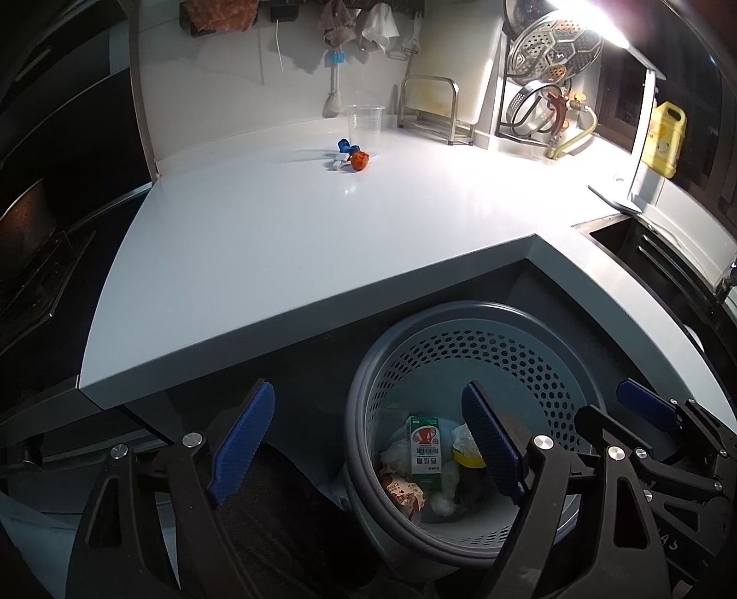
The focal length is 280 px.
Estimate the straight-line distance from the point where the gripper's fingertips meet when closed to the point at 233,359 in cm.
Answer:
12.0

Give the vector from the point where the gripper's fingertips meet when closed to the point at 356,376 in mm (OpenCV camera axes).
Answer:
(-10, 22, 102)

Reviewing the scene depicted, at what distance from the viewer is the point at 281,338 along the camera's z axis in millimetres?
205

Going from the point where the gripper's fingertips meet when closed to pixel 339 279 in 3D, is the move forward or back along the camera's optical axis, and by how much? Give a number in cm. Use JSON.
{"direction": "forward", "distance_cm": 8.4}

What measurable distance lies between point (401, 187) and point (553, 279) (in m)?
0.225

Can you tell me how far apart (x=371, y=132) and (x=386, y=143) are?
0.147 m

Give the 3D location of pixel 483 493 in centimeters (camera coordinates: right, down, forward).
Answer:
(17.1, 27.3, 32.7)

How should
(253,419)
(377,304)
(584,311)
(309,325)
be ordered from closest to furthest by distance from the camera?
(253,419)
(309,325)
(377,304)
(584,311)

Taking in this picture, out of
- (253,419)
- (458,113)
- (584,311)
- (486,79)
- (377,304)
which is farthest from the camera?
(458,113)

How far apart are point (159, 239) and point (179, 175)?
30.2 cm

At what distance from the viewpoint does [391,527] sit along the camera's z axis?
0.491 feet

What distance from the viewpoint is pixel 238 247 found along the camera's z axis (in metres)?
0.246

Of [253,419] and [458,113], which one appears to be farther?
[458,113]

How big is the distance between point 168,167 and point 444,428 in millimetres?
797

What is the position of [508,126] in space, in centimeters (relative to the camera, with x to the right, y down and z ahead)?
(33.2, -43.4, 50.7)

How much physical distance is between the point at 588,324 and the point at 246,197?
1.514 ft

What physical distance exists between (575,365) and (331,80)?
2.507ft

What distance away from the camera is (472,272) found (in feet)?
0.886

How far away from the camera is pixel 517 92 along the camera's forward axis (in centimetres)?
42.6

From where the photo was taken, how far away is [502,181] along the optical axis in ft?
1.331

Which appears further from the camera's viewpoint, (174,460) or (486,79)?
(486,79)

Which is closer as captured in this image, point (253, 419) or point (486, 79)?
point (253, 419)

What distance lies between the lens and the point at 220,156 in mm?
519

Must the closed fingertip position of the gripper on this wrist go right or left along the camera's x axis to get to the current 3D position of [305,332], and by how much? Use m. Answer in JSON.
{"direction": "left", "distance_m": 0.048}

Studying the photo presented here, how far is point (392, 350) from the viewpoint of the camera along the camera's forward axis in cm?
26.4

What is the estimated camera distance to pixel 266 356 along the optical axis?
235mm

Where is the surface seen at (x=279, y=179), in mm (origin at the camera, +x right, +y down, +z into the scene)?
(-131, -190, 370)
